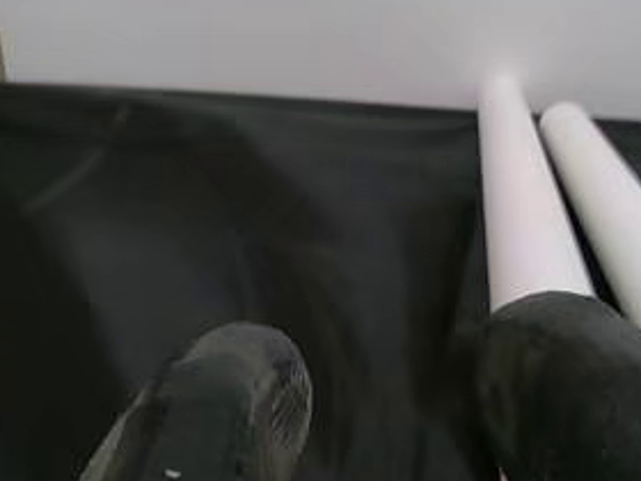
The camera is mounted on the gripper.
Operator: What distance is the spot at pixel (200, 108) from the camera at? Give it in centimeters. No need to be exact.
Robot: ~53cm
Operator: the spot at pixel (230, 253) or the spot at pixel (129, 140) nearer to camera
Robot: The spot at pixel (230, 253)
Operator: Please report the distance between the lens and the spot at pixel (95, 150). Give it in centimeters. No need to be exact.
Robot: ~52cm
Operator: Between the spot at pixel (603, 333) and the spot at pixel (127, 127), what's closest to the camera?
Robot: The spot at pixel (603, 333)
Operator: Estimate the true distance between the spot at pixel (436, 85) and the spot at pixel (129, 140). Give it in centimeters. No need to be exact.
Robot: ~17cm
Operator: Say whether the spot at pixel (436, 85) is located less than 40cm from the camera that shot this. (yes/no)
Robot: No
